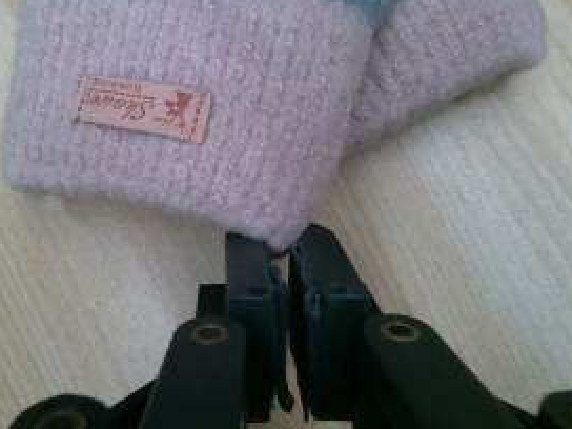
point (169, 272) camera distance: 11.9 cm.
point (461, 99) z distance from camera: 12.4 cm.
viewer distance to point (499, 240): 12.2 cm.
